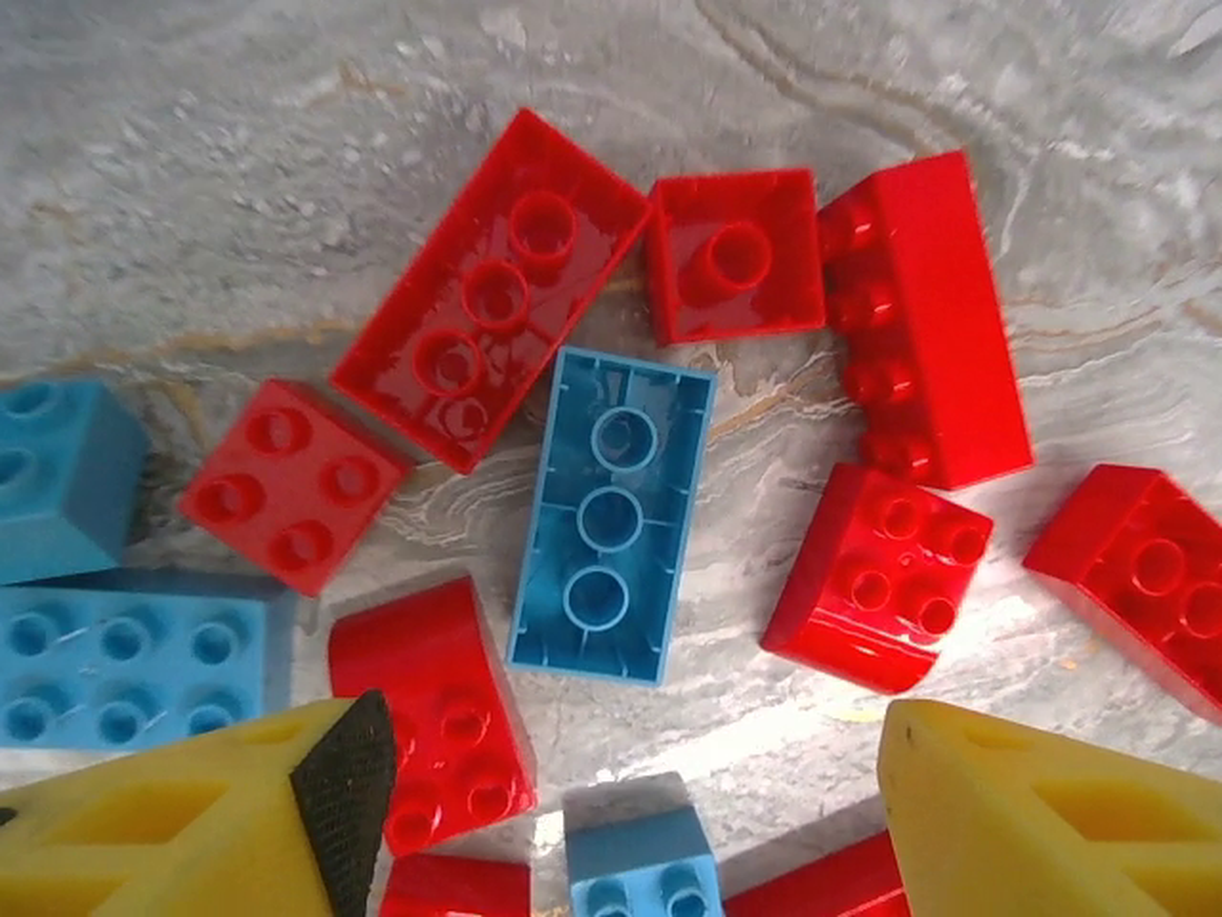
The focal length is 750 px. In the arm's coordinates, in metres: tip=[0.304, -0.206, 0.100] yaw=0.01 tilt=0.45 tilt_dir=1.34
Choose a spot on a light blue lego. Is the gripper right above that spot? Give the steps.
Light blue lego: at (631, 419)
Going straight down, the gripper lands at: (598, 632)
Gap right in the image ~ 0.006 m
Gap up in the image ~ 0.042 m
Image right, in the arm's axes = (cos(yaw), sin(yaw)) = (cos(0.01), sin(0.01)) = (1.000, 0.010)
Image up, in the arm's axes = (-sin(yaw), cos(yaw)) = (-0.010, 1.000)
Move = gap right * image right + gap up * image up = 0.006 * (1.000, 0.010) + 0.042 * (-0.010, 1.000) = (0.006, 0.042) m
Target = tip + move = (0.304, -0.206) + (0.006, 0.042) = (0.310, -0.164) m
Length of the move = sqrt(0.006**2 + 0.042**2) = 0.042 m
Lined up (within 0.02 m)? 0.042 >= 0.02, so no
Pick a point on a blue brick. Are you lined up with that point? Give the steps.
Blue brick: at (73, 449)
Going straight down, the gripper lands at: (598, 632)
Gap right in the image ~ -0.095 m
Gap up in the image ~ 0.037 m
Image right, in the arm's axes = (cos(yaw), sin(yaw)) = (cos(0.01), sin(0.01)) = (1.000, 0.010)
Image up, in the arm's axes = (-sin(yaw), cos(yaw)) = (-0.010, 1.000)
Move = gap right * image right + gap up * image up = -0.095 * (1.000, 0.010) + 0.037 * (-0.010, 1.000) = (-0.095, 0.036) m
Target = tip + move = (0.304, -0.206) + (-0.095, 0.036) = (0.209, -0.170) m
Length of the move = sqrt((-0.095)**2 + 0.036**2) = 0.102 m
Lined up (within 0.02 m)? 0.102 >= 0.02, so no
